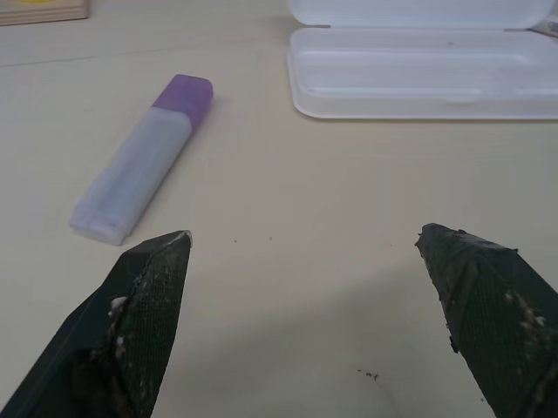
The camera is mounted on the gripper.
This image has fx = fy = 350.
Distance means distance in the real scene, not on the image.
**Question:** How far is pixel [96, 311] located from pixel [353, 293]?
**Answer:** 3.9 inches

**Question:** Checking: how far is pixel [255, 325] from my camera right now?
**Answer:** 4.9 inches

**Question:** In terms of depth, which comes first from the camera: pixel [353, 293] or pixel [161, 167]?
**Answer:** pixel [353, 293]

**Question:** Pixel [373, 125] and pixel [284, 77]: distance?
**Answer:** 3.1 inches

**Question:** Guess how far pixel [96, 311] is from the lens.
**Answer:** 2.4 inches

